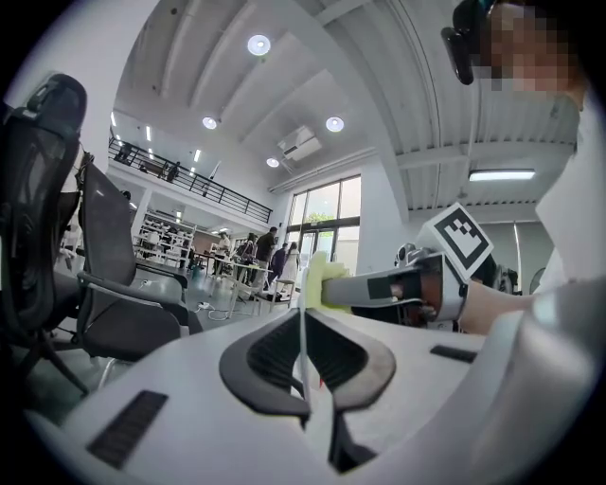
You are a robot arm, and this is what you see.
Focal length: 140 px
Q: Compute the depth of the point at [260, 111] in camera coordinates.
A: It's about 3.92 m away.
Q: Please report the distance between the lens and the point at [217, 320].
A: Close to 1.51 m.
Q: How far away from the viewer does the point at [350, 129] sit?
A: Roughly 4.00 m from the viewpoint.
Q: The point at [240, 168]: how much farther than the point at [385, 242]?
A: Approximately 2.38 m.
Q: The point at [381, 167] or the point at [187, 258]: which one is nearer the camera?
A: The point at [381, 167] is closer.
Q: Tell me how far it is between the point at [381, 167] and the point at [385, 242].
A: Approximately 2.43 m.
